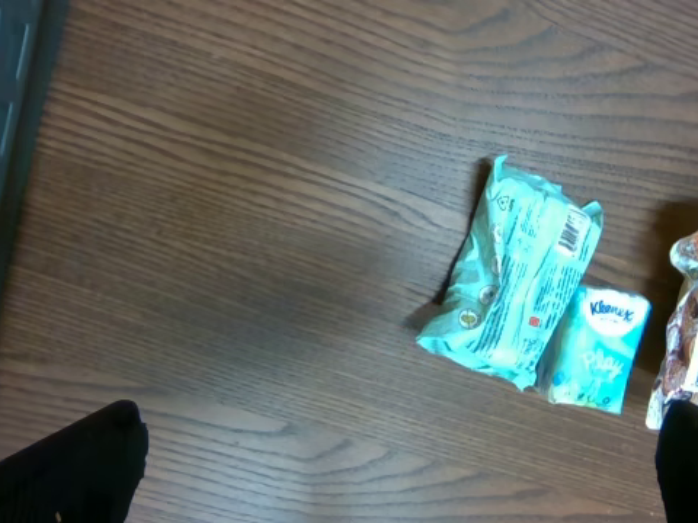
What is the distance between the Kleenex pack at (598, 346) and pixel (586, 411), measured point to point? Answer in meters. ~0.077 m
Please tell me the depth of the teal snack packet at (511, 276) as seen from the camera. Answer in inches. ~10.5 in
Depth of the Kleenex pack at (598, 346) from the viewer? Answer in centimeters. ~25.9 cm
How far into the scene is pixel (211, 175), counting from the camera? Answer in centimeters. ~28.3 cm
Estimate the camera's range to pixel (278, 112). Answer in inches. ~10.9 in
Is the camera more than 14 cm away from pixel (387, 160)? yes
